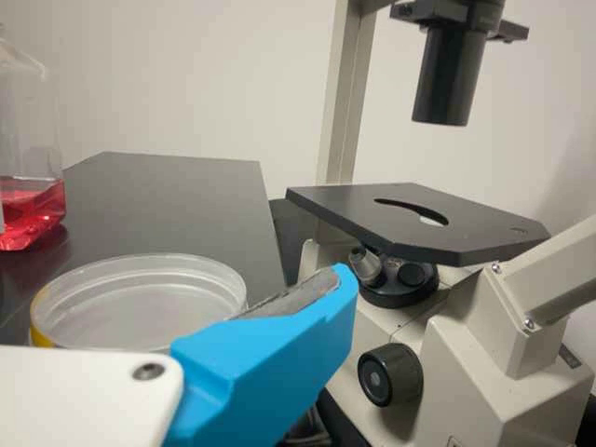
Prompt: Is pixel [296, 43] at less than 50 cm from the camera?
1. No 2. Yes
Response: 1

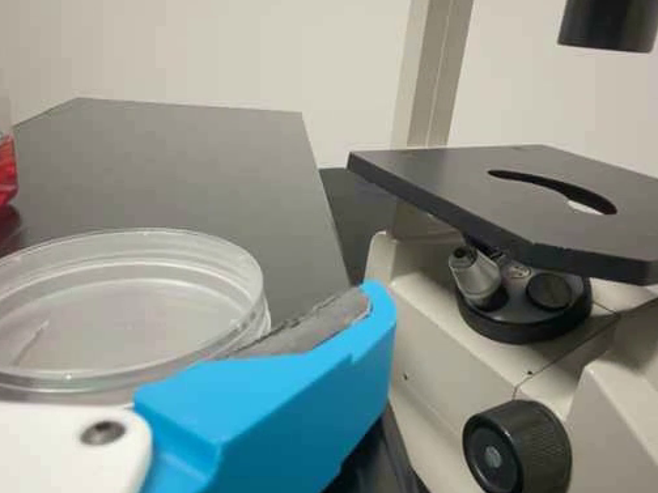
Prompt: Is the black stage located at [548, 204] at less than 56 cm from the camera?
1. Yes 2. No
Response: 1

